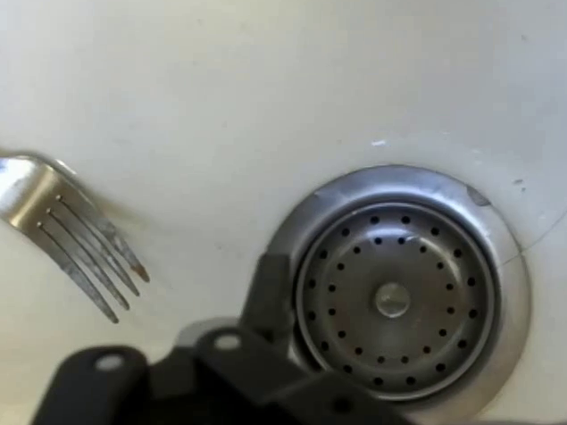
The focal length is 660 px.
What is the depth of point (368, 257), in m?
0.263
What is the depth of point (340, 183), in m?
0.256
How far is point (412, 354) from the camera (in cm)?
26.8
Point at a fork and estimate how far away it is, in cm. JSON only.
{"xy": [20, 190], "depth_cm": 24.3}
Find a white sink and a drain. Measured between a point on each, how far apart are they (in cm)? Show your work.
White sink: at (344, 48), depth ≈ 25.0 cm
Drain: at (512, 307), depth ≈ 26.6 cm
Difference across the image ≈ 12.2 cm
Depth difference = 26.6 − 25.0 = 1.6 cm
Straight-line distance = √(difference across the image² + depth difference²) = √(12.2² + 1.6²) = 12.3 cm
